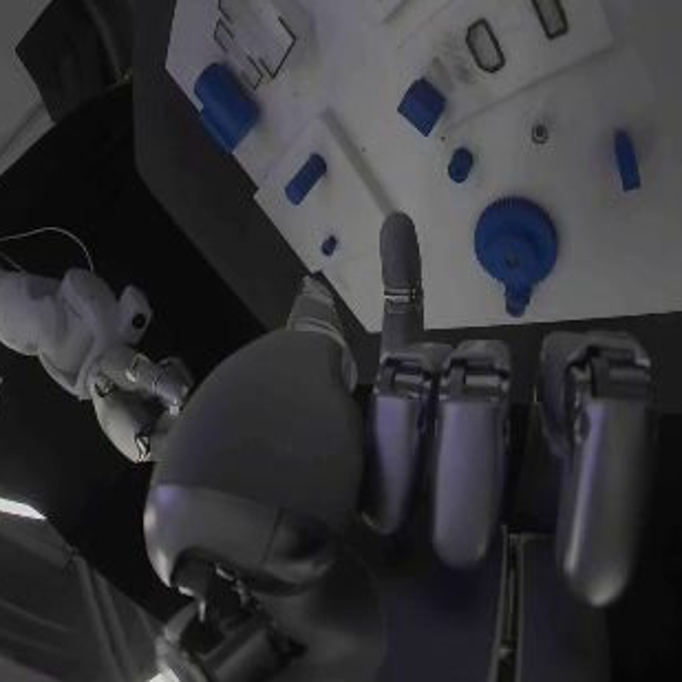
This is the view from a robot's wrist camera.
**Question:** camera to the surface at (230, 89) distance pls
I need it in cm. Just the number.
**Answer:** 21.9

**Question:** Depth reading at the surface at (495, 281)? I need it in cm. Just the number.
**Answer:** 23.7

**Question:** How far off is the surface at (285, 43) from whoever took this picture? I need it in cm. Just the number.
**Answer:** 16.0

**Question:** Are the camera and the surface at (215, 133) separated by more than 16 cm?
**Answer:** Yes.

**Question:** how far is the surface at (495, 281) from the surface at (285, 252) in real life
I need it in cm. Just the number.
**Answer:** 27.6

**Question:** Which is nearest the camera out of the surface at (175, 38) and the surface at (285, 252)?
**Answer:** surface at (175, 38)

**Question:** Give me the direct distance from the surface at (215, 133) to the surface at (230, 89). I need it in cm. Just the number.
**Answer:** 5.9

